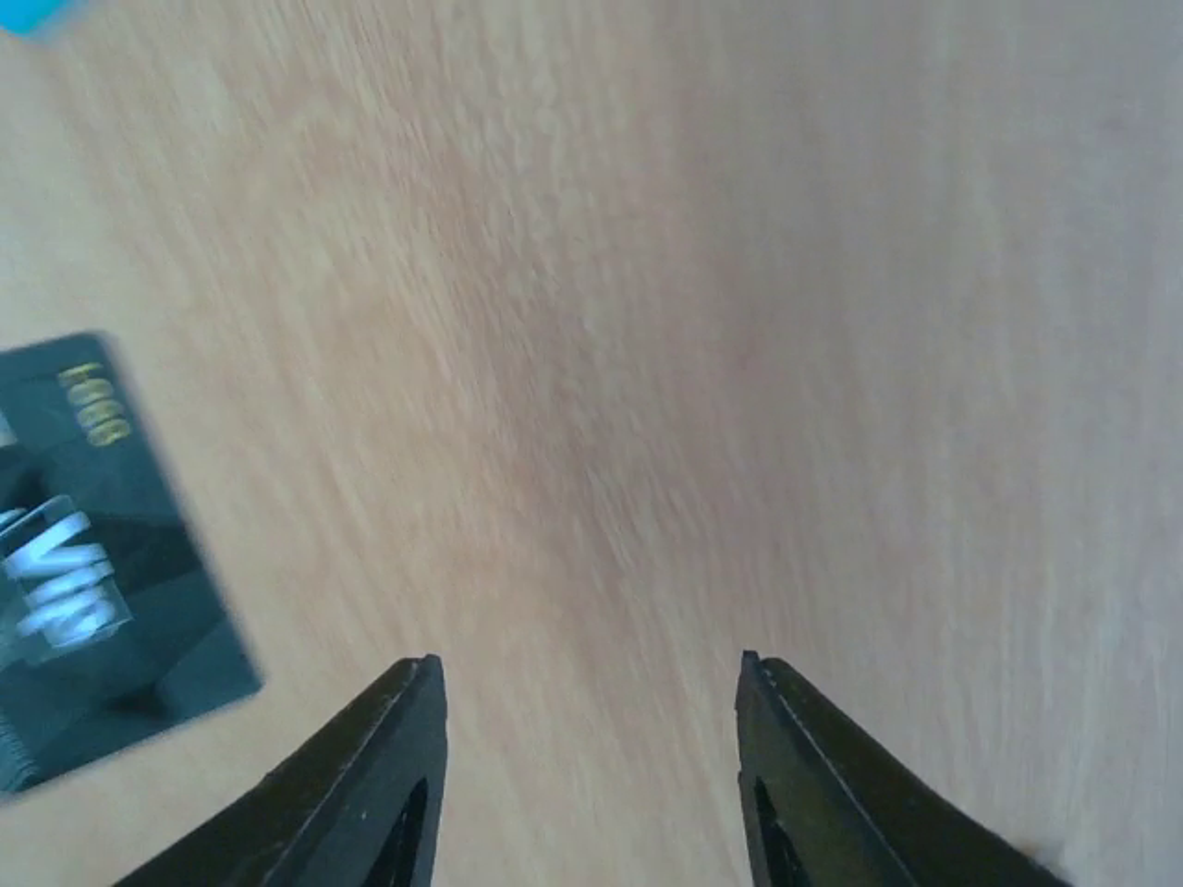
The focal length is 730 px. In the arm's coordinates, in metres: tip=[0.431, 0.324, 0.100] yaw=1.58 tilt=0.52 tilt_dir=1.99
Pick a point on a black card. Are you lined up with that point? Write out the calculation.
Black card: pixel (93, 557)
Where the gripper would land: (421, 504)
Offset right in the image ≈ -0.064 m
Offset up in the image ≈ -0.001 m
Image right, in the arm's axes = (cos(yaw), sin(yaw)) = (cos(1.58), sin(1.58)) = (-0.009, 1.000)
Image up, in the arm's axes = (-sin(yaw), cos(yaw)) = (-1.000, -0.009)
Move = offset right · image right + offset up · image up = -0.064 · (-0.009, 1.000) + (-0.001) · (-1.000, -0.009) = (0.002, -0.064) m
New position = tip + move = (0.431, 0.324) + (0.002, -0.064) = (0.433, 0.260) m
Distance to move = √(0.002² + (-0.064)²) = 0.064 m
Lined up (within 0.02 m)? 0.064 ≥ 0.02, so no
